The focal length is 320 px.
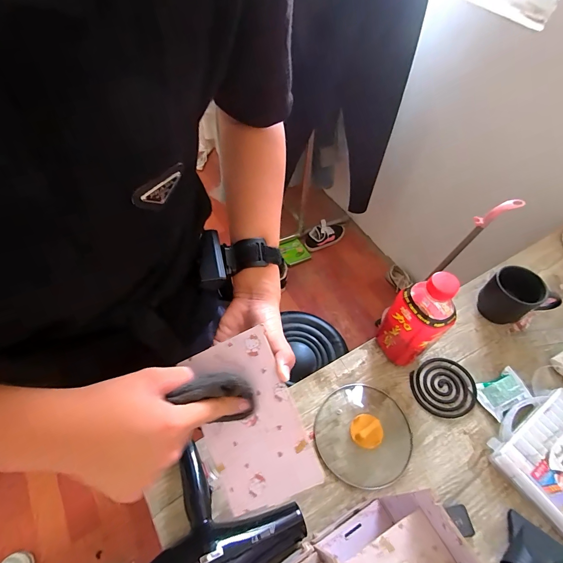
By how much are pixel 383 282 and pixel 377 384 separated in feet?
3.500

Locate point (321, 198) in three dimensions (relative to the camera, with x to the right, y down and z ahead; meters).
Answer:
(0.237, -0.491, 1.936)

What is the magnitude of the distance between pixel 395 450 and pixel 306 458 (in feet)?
0.965

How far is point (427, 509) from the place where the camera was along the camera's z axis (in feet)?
0.951

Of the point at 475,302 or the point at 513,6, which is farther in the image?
the point at 513,6

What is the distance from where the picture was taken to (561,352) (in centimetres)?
58.6

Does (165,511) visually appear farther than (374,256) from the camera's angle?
No

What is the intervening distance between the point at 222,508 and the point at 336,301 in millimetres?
1191

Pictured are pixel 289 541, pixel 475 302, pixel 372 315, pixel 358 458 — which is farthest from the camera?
pixel 372 315

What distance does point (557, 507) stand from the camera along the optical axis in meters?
0.433

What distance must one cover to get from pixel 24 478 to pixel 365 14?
1.799m

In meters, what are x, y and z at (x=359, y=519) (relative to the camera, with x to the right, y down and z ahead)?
(0.101, 0.309, 0.398)

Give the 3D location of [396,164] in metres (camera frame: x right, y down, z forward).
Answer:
(0.516, -0.524, 1.465)

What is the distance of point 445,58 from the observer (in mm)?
1102

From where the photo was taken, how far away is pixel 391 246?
1610 millimetres

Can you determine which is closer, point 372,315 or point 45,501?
point 45,501

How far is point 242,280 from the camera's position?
1.290 ft

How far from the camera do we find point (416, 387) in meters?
0.575

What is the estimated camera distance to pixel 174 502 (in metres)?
0.455

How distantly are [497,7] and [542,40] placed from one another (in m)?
0.227

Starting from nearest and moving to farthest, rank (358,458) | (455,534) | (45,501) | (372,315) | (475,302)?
(455,534)
(358,458)
(475,302)
(45,501)
(372,315)

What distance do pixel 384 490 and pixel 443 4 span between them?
4.601 ft

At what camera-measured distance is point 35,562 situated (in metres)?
0.965
